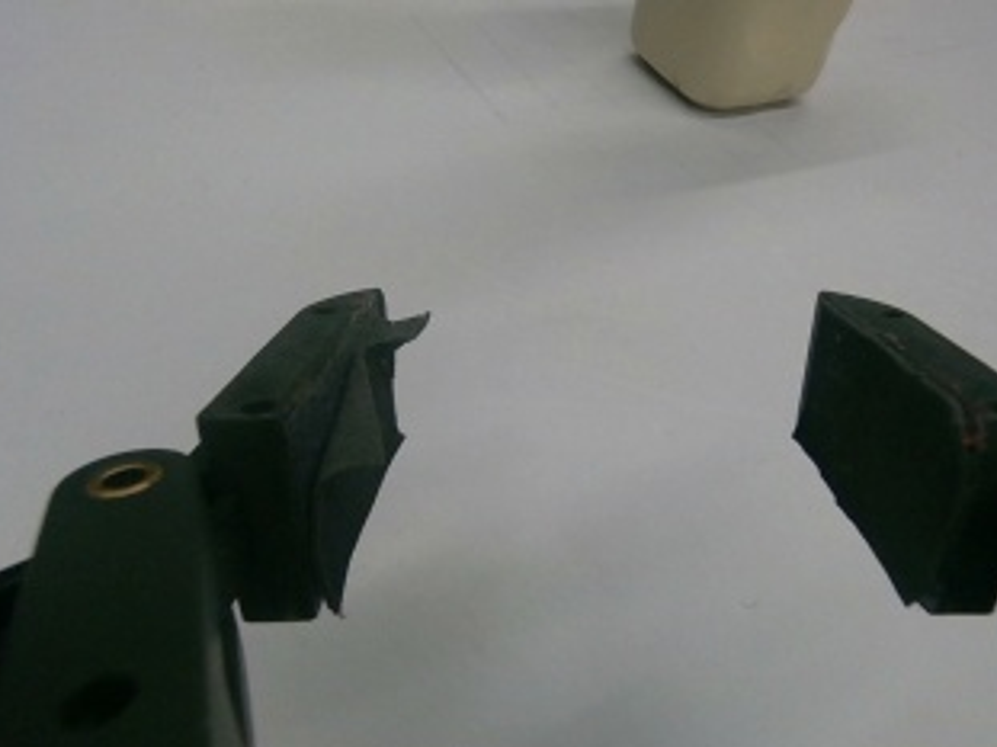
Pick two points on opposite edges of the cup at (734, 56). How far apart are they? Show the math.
Real span ≈ 9.2 cm
Edges: (636, 56), (825, 56)
Apparent span = 825 - 636 = 189 px
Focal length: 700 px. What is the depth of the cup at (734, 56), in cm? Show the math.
Depth = focal length · real span / apparent span = 700 · 9.2 / 189 = 34.1 cm
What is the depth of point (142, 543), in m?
0.063
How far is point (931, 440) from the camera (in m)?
0.082
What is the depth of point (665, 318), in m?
0.241
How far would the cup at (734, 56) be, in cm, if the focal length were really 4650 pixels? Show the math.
Depth = focal length · real span / apparent span = 4650 · 9.2 / 189 = 226.3 cm
